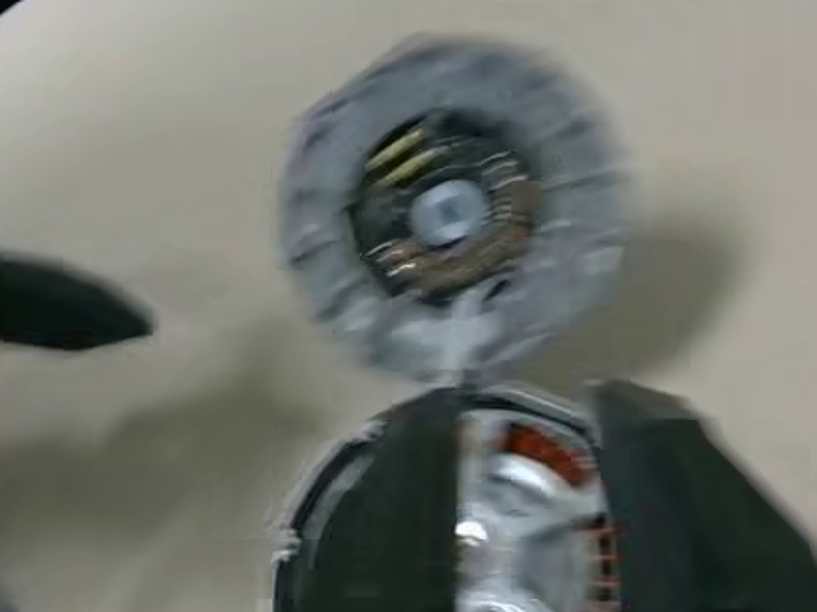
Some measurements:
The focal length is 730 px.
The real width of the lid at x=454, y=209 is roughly 8.9 centimetres.
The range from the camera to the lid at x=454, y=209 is 19.3 centimetres.
